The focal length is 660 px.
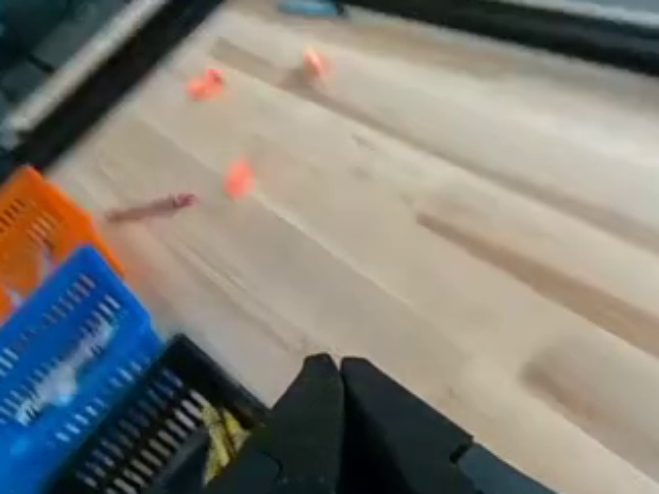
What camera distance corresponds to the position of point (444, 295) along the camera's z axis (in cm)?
35.4

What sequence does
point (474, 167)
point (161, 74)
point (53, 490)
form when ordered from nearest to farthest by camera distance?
point (53, 490), point (474, 167), point (161, 74)

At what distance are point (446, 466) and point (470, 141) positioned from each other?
364 millimetres

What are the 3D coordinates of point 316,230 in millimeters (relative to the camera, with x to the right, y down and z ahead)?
(-9, -10, 427)

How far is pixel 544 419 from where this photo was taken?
292 millimetres

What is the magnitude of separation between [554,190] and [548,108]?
0.063 meters

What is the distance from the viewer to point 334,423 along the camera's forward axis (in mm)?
78

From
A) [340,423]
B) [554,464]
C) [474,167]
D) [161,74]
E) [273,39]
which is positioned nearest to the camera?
[340,423]

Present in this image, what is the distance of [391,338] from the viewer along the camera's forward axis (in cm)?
35.2

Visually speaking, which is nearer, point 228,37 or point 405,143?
point 405,143

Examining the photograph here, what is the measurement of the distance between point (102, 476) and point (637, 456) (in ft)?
0.843

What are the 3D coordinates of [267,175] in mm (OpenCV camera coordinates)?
(-46, -52, 484)

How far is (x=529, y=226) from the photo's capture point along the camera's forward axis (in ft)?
1.170

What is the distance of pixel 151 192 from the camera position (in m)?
0.543

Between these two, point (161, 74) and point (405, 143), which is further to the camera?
point (161, 74)

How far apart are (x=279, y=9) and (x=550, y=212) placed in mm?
378

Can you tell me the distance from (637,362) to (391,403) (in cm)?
24.1

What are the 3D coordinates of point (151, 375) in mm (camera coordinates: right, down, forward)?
(-95, 68, 343)

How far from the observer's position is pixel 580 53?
41.1cm

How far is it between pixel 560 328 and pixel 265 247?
200mm

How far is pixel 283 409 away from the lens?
82mm

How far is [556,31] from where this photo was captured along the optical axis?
419 mm

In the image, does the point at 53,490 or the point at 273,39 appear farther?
the point at 273,39
